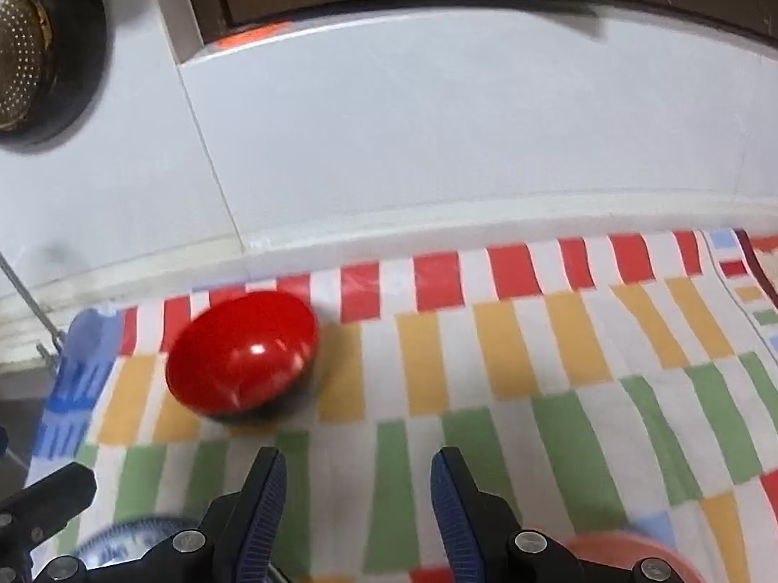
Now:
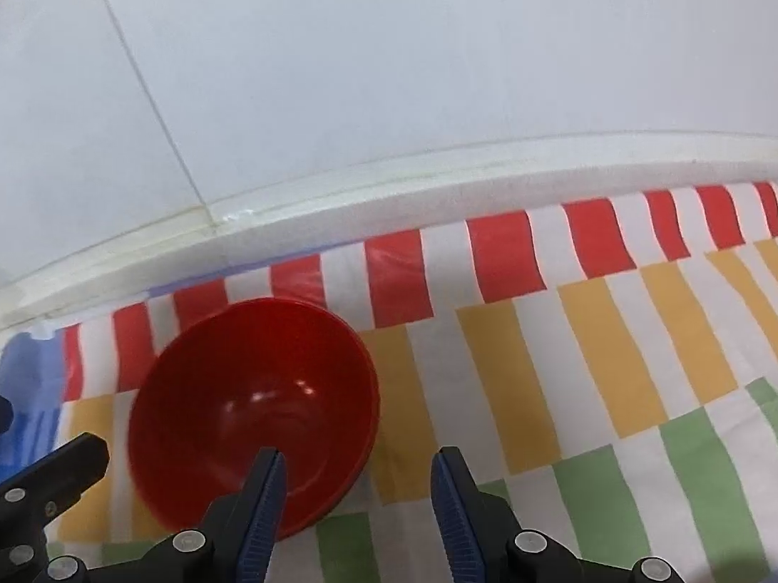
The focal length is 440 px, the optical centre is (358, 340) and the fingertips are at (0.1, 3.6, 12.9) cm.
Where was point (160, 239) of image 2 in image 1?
[203, 254]
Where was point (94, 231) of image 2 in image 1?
[155, 242]
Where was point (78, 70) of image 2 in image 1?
[161, 130]
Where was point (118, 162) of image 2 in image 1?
[182, 196]
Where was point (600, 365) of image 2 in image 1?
[493, 358]
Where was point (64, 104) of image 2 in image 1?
[149, 151]
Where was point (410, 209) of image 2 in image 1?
[376, 247]
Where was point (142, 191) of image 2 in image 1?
[195, 218]
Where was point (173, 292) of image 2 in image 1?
[209, 290]
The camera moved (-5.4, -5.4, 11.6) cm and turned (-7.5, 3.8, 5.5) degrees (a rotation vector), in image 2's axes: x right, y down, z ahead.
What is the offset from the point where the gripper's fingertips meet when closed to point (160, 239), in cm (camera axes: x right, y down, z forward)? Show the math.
Match in image 1: (203, 254)
Lens distortion: too large to triangulate
Estimated depth ~ 28.4 cm
Right of the camera ~ -14.1 cm
Down from the camera ~ -7.2 cm
Offset = (right, down, depth) - fingertips = (-14.1, -7.2, 28.4) - (0.1, 3.6, 12.9) = (-14.2, -10.8, 15.5) cm
Would the fingertips close on that exact spot? no
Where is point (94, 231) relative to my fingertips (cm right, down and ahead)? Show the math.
Match in image 1: (155, 242)
Lens distortion: too large to triangulate
Estimated depth ~ 27.1 cm
Right of the camera ~ -19.2 cm
Down from the camera ~ -8.0 cm
Offset = (right, down, depth) - fingertips = (-19.2, -8.0, 27.1) - (0.1, 3.6, 12.9) = (-19.3, -11.6, 14.2) cm
Would the fingertips close on that exact spot? no
